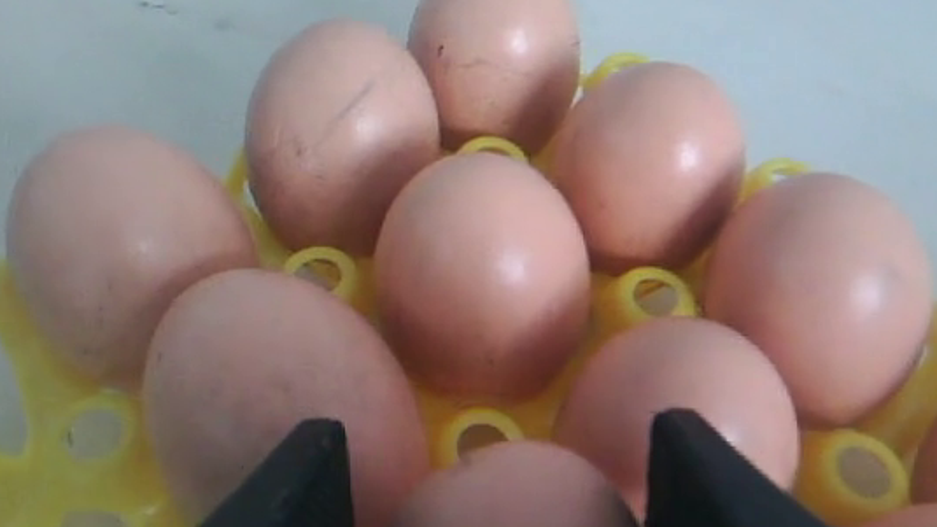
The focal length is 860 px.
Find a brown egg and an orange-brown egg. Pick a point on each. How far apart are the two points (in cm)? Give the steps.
Brown egg: pixel (116, 221), depth ≈ 15.1 cm
Orange-brown egg: pixel (482, 277), depth ≈ 15.1 cm
Offset in the image plane ≈ 6.4 cm
Depth offset = 15.1 - 15.1 = 0.0 cm
Straight-line distance = sqrt(offset in the image plane^2 + depth offset^2) = sqrt(6.4^2 + 0.0^2) = 6.4 cm
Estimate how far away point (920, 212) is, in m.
0.247
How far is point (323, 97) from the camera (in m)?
0.170
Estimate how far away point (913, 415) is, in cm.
16.9
